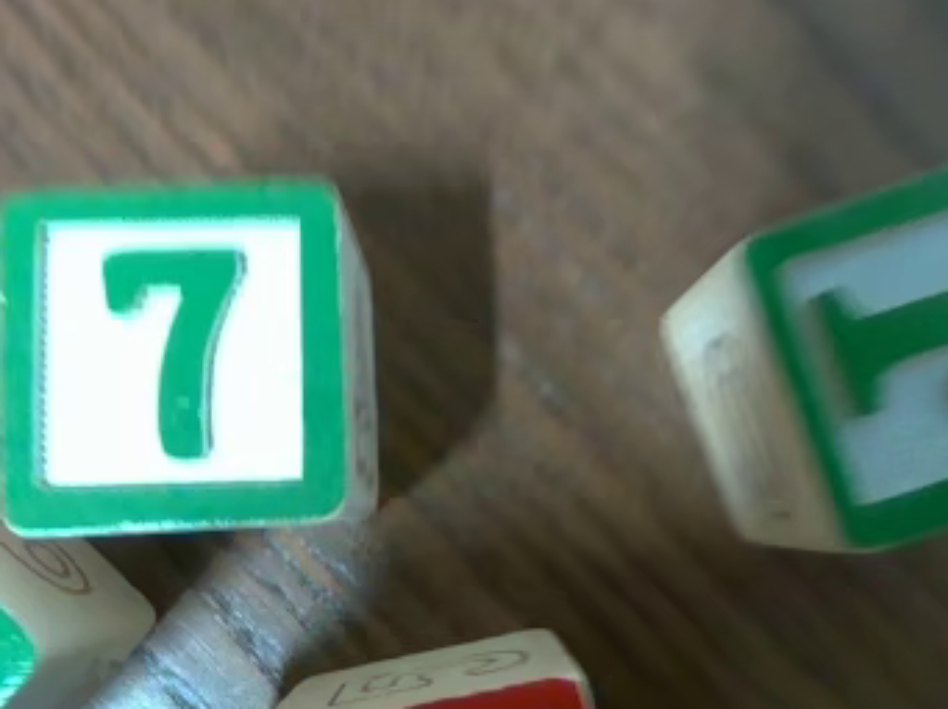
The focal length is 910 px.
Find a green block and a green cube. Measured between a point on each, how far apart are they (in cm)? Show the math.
Green block: pixel (184, 357), depth ≈ 7.7 cm
Green cube: pixel (896, 357), depth ≈ 8.0 cm
Difference in the image plane ≈ 6.2 cm
Depth difference = 8.0 − 7.7 = 0.3 cm
Straight-line distance = √(difference in the image plane² + depth difference²) = √(6.2² + 0.3²) = 6.2 cm
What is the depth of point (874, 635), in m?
0.108
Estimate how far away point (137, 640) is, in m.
0.103
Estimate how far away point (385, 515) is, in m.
0.107
